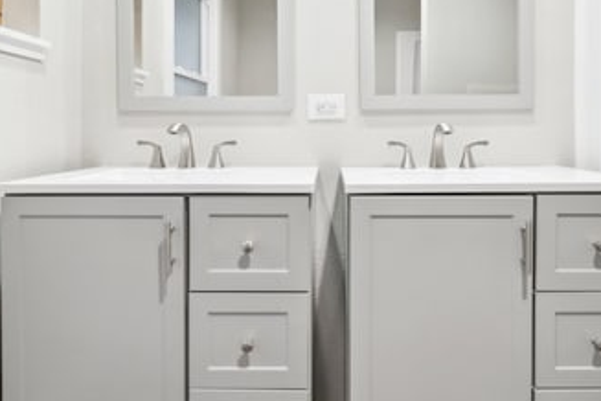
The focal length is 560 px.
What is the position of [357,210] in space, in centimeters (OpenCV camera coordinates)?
(14, 2, 139)

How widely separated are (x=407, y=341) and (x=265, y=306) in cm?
36

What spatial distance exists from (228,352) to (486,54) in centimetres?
128

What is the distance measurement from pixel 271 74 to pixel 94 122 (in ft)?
2.10

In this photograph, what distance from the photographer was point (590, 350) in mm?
1386

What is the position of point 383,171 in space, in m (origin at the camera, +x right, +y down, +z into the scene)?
(0.26, -0.09, 1.72)

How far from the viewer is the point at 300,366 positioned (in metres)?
1.42

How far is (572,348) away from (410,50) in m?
1.06

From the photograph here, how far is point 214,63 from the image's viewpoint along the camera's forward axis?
1945mm

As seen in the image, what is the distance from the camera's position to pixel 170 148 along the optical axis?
200 centimetres

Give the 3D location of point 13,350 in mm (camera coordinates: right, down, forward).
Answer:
(-684, 353, 1442)

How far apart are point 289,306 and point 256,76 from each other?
34.6 inches

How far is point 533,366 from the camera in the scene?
140cm

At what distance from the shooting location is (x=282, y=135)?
1971 mm

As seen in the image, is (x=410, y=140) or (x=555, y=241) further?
(x=410, y=140)

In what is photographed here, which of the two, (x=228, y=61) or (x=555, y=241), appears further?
(x=228, y=61)

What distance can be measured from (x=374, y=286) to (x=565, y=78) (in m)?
1.10

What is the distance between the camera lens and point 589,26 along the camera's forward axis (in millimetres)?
1808

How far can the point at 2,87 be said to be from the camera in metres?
1.53

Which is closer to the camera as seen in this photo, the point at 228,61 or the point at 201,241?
the point at 201,241

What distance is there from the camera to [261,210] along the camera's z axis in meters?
1.39
